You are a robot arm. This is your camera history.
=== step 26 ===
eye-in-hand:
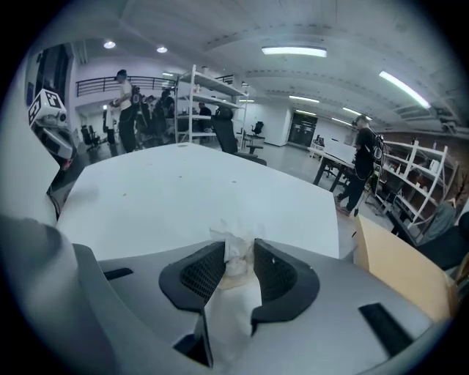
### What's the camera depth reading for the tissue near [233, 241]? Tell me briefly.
Somewhere near 11 cm.

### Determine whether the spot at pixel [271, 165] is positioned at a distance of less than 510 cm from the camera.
yep

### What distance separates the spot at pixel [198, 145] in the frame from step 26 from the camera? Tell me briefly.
Approximately 57 cm.

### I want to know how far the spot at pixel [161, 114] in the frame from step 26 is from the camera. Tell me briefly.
219 cm, roughly.

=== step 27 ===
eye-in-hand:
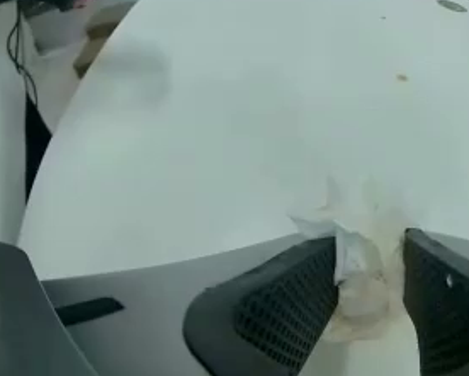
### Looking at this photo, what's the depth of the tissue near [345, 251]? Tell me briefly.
About 11 cm from the camera.

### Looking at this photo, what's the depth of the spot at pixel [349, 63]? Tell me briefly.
Around 20 cm.

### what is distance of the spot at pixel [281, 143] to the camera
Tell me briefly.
16 cm, roughly.

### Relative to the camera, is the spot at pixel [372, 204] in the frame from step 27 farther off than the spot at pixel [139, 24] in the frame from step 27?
nope

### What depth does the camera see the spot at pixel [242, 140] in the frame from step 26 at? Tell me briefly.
Roughly 376 cm.

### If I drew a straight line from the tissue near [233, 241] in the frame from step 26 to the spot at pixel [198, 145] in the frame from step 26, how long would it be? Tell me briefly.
About 59 cm.

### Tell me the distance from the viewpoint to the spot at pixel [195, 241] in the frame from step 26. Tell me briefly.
13 cm, roughly.

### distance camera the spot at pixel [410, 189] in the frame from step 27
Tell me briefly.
It's 13 cm away.

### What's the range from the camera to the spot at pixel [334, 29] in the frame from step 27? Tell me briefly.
23 cm, roughly.

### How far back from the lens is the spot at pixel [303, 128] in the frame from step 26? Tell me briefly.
Roughly 548 cm from the viewpoint.

